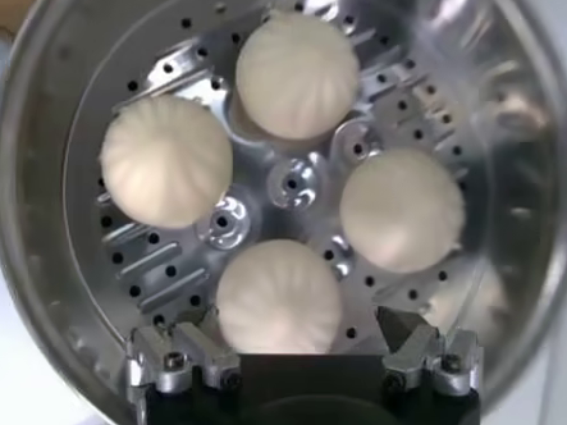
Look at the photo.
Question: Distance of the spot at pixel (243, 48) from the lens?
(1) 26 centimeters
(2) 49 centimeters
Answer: 1

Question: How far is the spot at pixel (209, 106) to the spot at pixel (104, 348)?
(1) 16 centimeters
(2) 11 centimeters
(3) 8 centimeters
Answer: 1

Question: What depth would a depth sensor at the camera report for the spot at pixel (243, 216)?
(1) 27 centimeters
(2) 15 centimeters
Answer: 1

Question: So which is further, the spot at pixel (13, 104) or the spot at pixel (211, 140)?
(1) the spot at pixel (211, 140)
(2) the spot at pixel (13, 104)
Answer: 1

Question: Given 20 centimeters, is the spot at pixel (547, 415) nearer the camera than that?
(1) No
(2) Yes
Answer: 1

